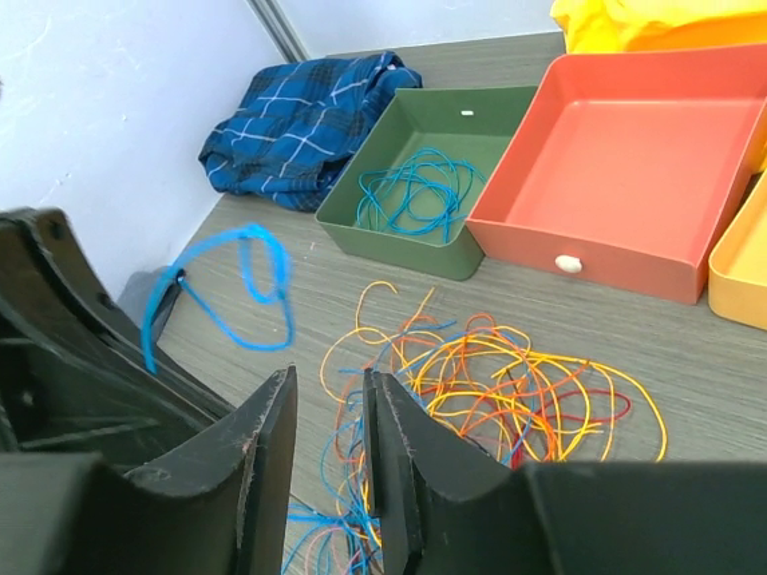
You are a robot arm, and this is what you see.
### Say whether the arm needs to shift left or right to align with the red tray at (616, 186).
Right.

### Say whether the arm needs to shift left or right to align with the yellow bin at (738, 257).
Right.

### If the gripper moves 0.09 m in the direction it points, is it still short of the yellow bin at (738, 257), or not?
Yes.

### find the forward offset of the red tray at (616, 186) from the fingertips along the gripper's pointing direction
About 31.4 cm.

